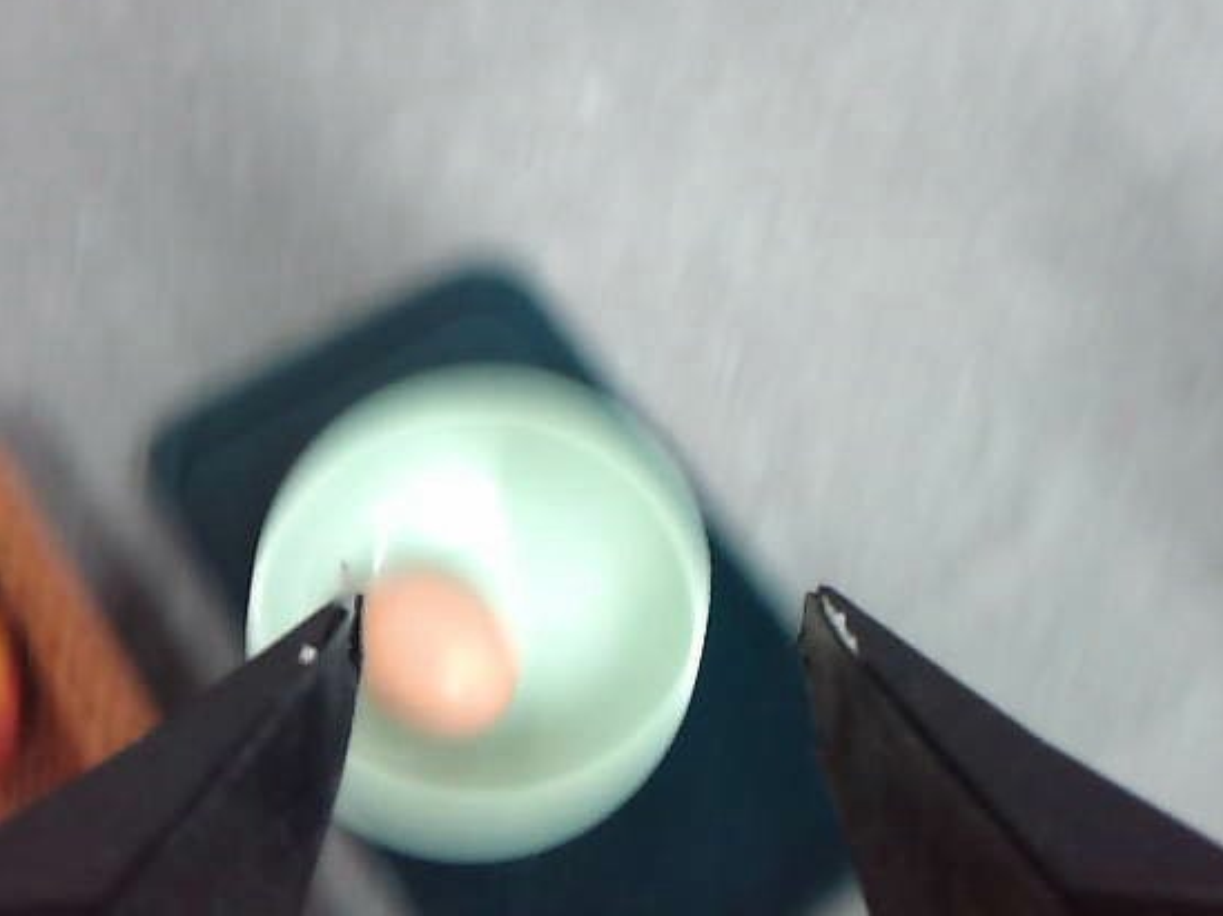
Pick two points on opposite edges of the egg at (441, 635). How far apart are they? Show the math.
True size ≈ 5.6 cm
Opposite edges: (441, 573), (441, 736)
Apparent size = 736 − 573 = 163 px
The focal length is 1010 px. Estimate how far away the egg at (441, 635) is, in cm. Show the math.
Distance from the camera = focal length × true size ÷ apparent size = 1010 × 5.6 ÷ 163 = 34.7 cm
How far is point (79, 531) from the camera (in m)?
0.356
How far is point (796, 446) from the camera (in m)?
0.399
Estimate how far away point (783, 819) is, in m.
0.341
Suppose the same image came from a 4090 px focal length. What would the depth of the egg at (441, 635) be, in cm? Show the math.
Distance from the camera = focal length × true size ÷ apparent size = 4090 × 5.6 ÷ 163 = 140.5 cm
